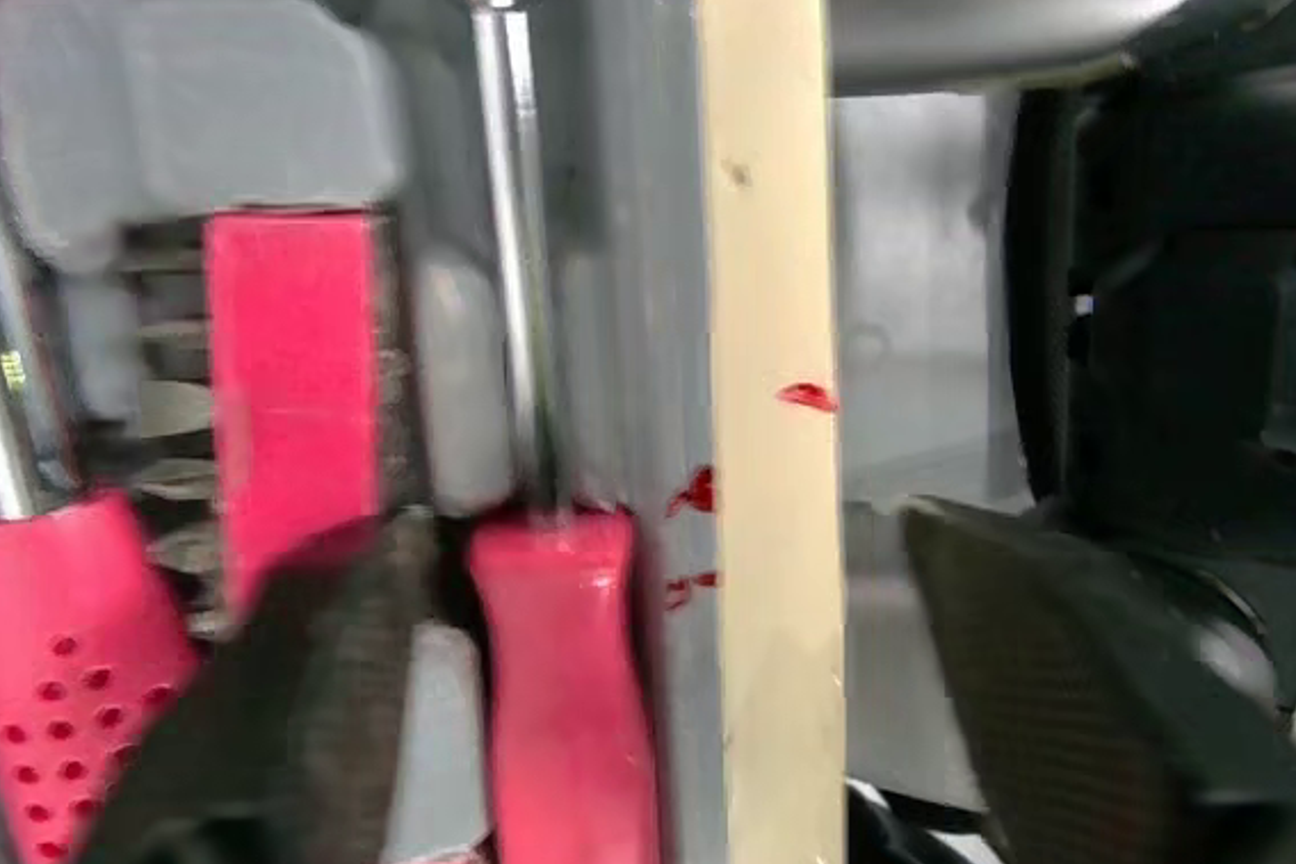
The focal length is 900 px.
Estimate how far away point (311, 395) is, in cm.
9.1
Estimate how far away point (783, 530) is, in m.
0.135
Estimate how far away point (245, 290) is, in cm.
8.7
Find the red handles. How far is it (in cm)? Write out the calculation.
Pixel: (555, 783)
Opposite edges: (493, 762), (655, 747)
Span in pixels = sqrt((655 - 493)^2 + (762 - 747)^2) = 163 px
Physical span: about 2.0 cm
Distance from the camera = focal length * physical span / span in pixels = 900 * 2.0 / 163 = 11.0 cm
